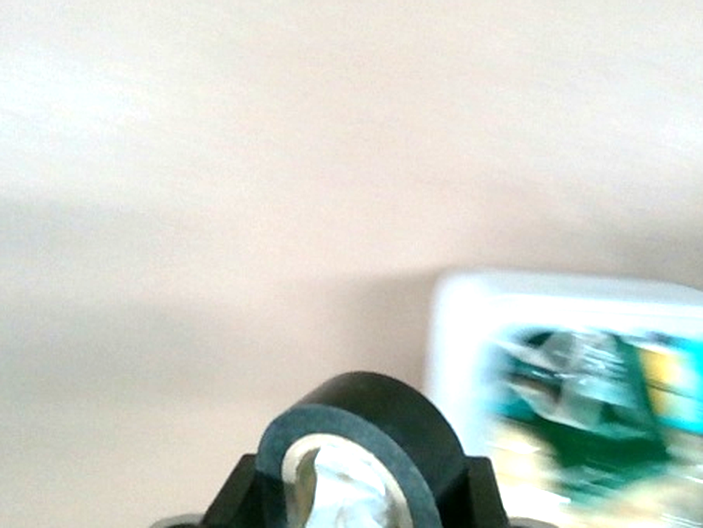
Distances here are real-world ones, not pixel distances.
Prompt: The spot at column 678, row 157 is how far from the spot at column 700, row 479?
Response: roughly 17.4 centimeters

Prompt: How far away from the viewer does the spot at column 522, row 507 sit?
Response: roughly 24.0 centimeters

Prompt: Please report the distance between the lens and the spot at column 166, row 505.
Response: roughly 35.9 centimeters

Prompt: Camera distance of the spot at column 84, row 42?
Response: roughly 32.2 centimeters

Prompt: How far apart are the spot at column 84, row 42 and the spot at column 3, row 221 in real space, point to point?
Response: roughly 10.4 centimeters

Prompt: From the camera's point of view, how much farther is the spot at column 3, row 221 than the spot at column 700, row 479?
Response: roughly 10.4 centimeters

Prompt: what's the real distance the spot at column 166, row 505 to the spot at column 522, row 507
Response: roughly 21.9 centimeters

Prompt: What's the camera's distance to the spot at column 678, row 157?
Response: roughly 31.8 centimeters

